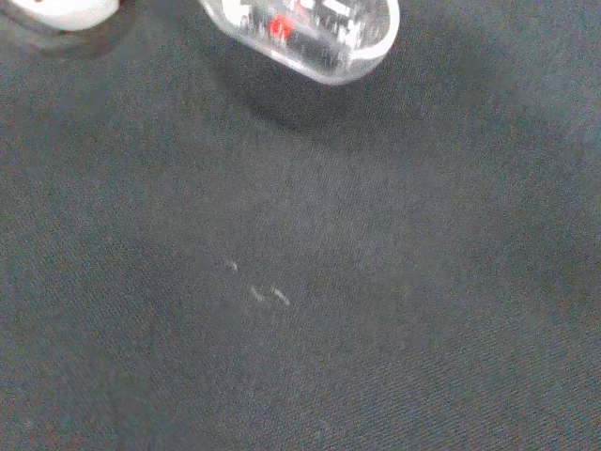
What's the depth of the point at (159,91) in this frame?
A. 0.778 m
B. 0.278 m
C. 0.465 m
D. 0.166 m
D
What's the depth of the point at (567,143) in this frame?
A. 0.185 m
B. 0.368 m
A
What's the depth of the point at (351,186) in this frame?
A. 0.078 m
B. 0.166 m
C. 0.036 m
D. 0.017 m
B
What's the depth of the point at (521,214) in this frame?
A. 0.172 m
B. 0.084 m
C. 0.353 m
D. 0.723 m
A
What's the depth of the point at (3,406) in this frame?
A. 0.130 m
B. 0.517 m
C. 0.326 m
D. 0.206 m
A
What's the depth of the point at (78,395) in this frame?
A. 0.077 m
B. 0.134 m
B
